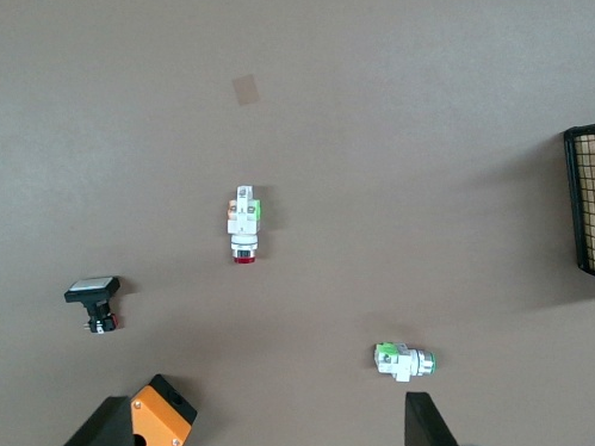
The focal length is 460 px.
Q1. How far away from the viewer does the point at (60,41) sit (cm)? Round it. Spell it out.
A1. Fifty centimetres.

Q2. How far away from the viewer does the point at (446,353) sit (cm)? Round it. Spell it out.
A2. Fifty-three centimetres.

Q3. How far away from the viewer does the point at (589,152) sit (cm)? Round it. Spell it out.
A3. Forty-seven centimetres.

Q4. How far away from the viewer does the point at (265,80) sit (cm)? Round it. Spell it out.
A4. Fifty centimetres.

